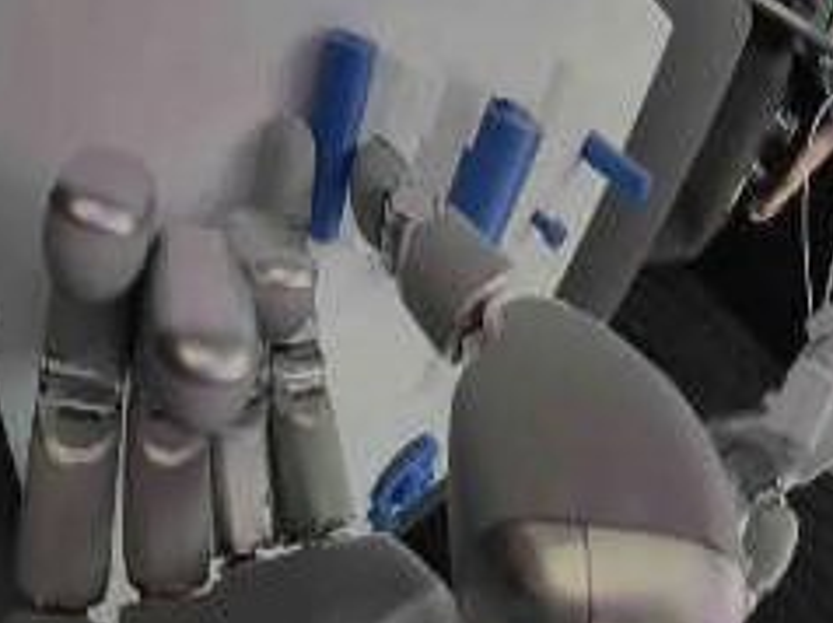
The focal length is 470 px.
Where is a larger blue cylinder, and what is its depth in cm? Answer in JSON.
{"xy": [491, 166], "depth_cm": 15.3}
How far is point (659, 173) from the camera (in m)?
0.445
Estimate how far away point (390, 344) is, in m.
0.217
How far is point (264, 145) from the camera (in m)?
0.124
